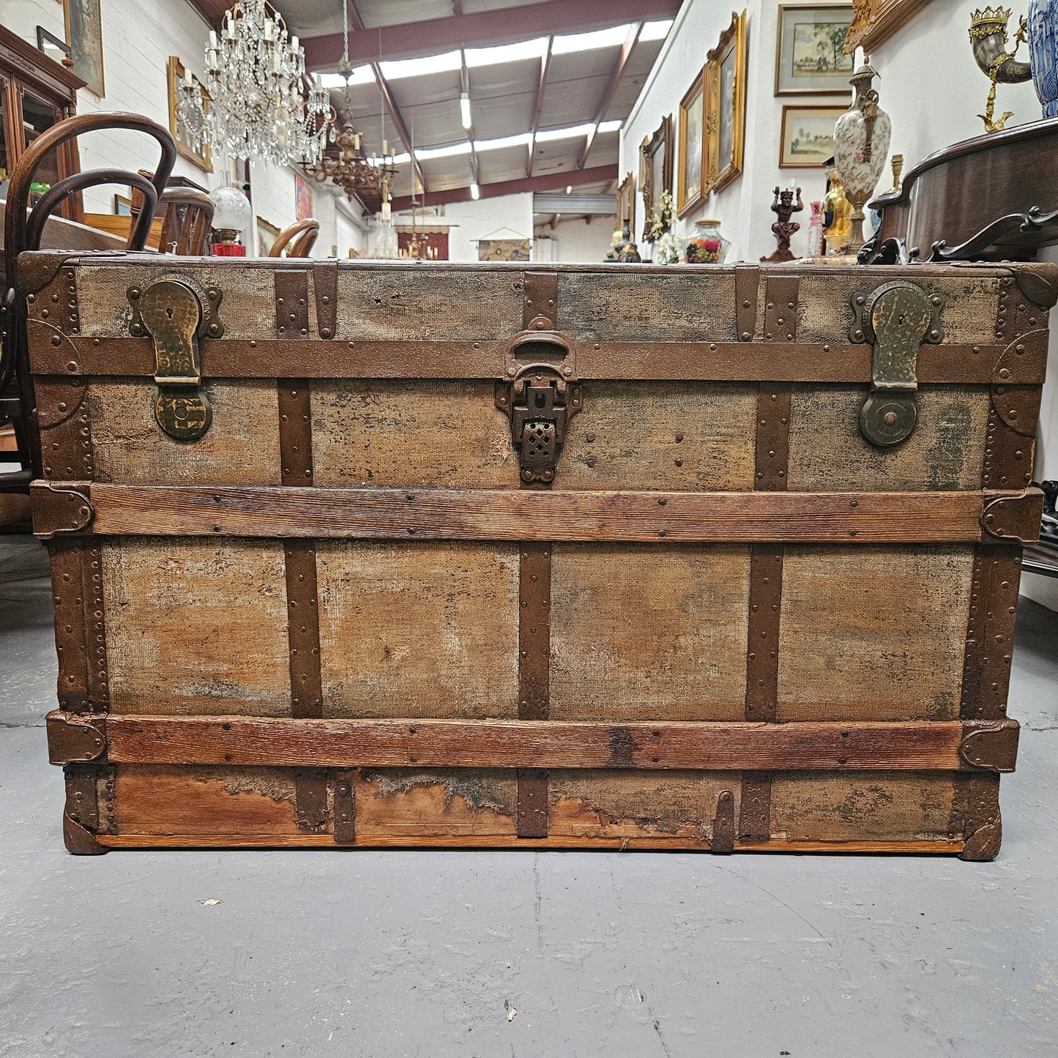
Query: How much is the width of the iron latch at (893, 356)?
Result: 8.3 centimeters
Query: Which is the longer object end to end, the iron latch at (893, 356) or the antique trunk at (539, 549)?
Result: the antique trunk
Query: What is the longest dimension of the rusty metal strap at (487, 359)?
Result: 96.2 centimeters
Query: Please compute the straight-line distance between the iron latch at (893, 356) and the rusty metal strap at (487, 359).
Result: 38.8 centimeters
